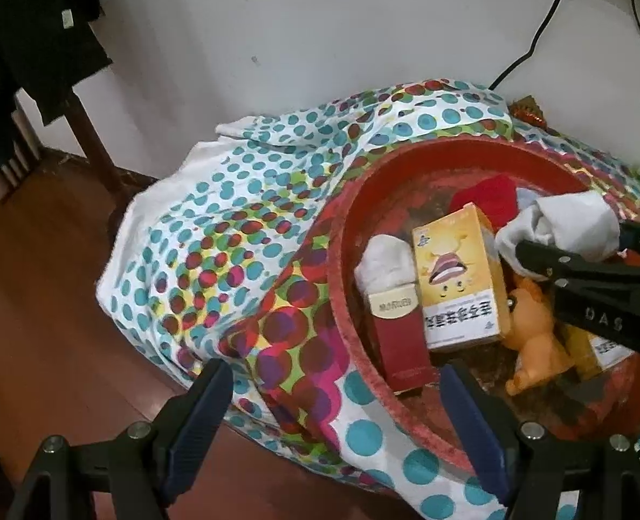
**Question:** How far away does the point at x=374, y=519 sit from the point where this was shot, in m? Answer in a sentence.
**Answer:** The point at x=374, y=519 is at a depth of 0.621 m.

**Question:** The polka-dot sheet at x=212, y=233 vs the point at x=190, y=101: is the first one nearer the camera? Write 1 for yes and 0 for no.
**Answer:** 1

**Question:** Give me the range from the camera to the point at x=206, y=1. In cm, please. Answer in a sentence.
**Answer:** The camera is separated from the point at x=206, y=1 by 48.5 cm.

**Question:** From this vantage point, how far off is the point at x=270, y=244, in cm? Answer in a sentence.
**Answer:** The point at x=270, y=244 is at a depth of 39.5 cm.

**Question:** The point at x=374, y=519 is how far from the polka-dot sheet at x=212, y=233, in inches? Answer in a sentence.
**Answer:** In the real scene, the polka-dot sheet at x=212, y=233 and the point at x=374, y=519 are separated by 29.4 in, point to point.

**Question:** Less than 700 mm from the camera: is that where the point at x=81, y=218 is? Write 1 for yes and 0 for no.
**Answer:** 0

